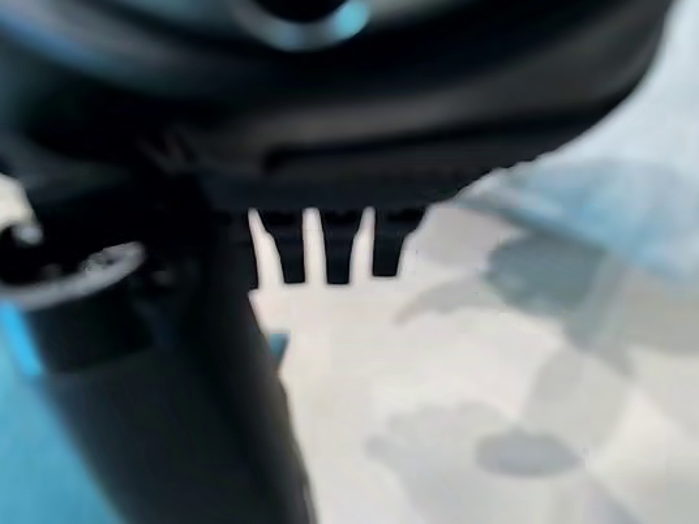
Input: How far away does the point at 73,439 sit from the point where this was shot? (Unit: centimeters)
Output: Roughly 7.1 centimeters from the viewpoint.
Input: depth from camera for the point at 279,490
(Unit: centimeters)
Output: It's about 9.7 centimeters away.
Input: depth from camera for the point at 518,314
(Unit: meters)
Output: Maybe 0.260 meters.
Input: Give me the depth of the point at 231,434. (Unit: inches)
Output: The point at 231,434 sits about 3.2 inches away.
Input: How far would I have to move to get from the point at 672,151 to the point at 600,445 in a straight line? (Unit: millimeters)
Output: Straight line: 175 millimeters.
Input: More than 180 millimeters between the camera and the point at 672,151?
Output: Yes.
